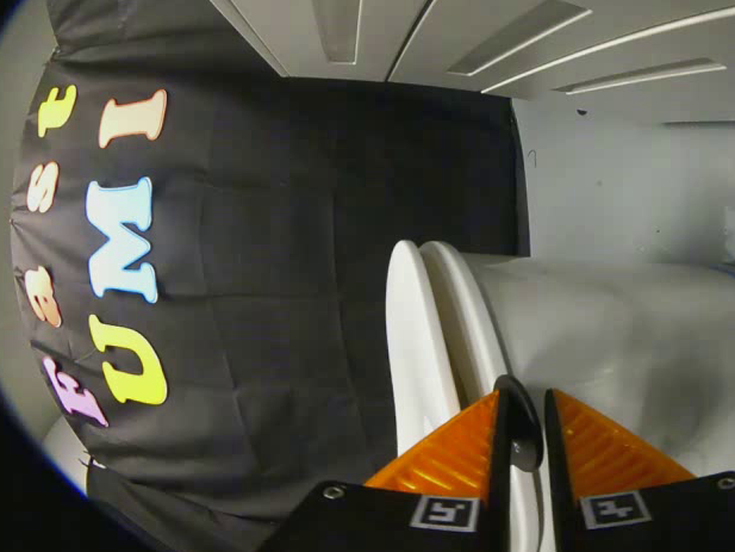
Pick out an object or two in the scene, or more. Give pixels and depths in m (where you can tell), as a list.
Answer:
- glossy grey floor [709, 180]
- black cloth wall [280, 262]: 1.106 m
- lid [411, 323]
- seat [467, 323]
- small dark handle [524, 430]

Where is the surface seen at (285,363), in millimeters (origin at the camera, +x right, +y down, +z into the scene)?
(-262, 290, 1132)

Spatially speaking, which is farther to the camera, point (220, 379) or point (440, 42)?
point (220, 379)

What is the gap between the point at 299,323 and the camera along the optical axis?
1.12 m

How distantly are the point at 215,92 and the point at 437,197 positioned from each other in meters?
0.81

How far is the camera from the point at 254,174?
1.07m

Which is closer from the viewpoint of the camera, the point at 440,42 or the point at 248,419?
the point at 440,42

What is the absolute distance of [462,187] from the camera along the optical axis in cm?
115.4

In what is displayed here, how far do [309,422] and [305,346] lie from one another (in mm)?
286

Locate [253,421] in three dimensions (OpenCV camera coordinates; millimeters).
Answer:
(-410, 515, 1139)

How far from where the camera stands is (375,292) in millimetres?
1141

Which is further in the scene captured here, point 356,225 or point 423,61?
point 356,225

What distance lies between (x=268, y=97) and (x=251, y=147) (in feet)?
0.58

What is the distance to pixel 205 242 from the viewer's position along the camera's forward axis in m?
1.08

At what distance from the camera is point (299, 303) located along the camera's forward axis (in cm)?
112.0

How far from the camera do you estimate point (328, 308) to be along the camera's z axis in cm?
112.9

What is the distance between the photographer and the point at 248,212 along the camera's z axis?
1.08m

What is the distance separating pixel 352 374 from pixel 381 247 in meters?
0.44
